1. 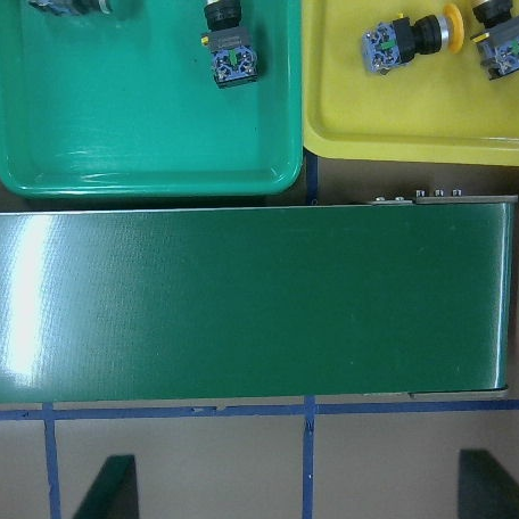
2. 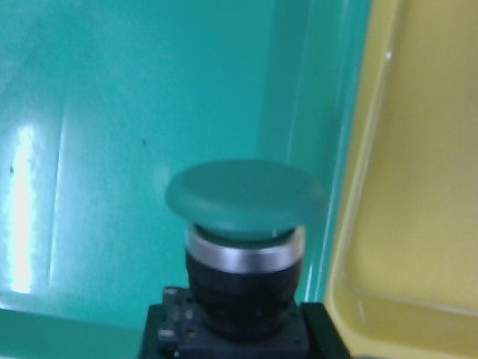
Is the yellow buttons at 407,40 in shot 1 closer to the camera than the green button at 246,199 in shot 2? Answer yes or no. No
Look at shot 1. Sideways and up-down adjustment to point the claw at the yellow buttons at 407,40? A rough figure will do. 108 mm right, then 212 mm up
